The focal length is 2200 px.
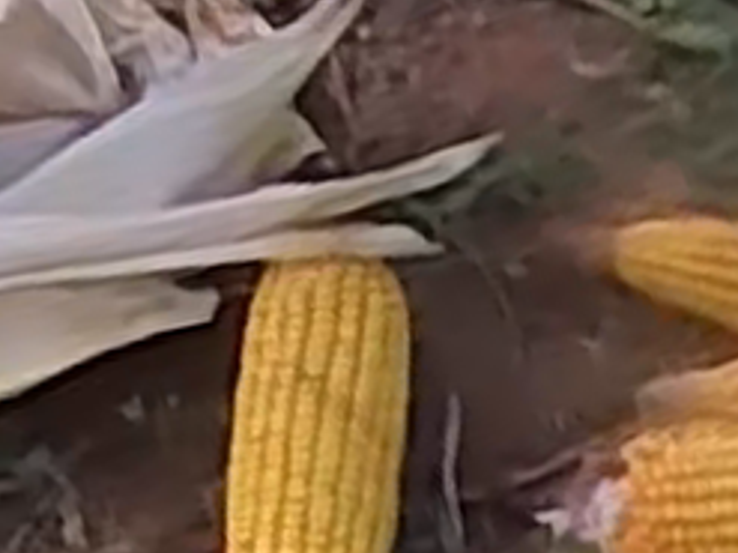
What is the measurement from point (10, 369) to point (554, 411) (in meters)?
0.21

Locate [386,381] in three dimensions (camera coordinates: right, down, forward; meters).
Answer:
(0.007, 0.039, 0.820)

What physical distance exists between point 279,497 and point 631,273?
0.18 metres

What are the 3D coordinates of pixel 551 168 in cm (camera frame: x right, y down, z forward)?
(7.9, -4.7, 95.1)

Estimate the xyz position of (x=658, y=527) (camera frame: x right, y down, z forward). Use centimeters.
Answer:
(9.9, 8.6, 74.5)

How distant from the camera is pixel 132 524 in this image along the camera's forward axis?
81.9 centimetres

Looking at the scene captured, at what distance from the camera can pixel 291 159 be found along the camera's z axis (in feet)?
3.05

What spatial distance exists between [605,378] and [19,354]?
22.9cm

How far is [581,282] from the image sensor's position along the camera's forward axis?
34.94 inches

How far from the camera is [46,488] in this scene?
0.83 m

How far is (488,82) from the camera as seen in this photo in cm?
99.0

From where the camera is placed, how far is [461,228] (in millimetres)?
931

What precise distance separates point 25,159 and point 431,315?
20.1cm

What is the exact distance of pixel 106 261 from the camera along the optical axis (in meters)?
0.85

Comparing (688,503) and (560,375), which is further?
(560,375)

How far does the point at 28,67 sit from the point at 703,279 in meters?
0.31

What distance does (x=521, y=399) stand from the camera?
89.5 centimetres

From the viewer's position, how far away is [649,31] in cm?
101.2

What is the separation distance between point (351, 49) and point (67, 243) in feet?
0.71

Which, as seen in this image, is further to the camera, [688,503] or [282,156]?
[282,156]
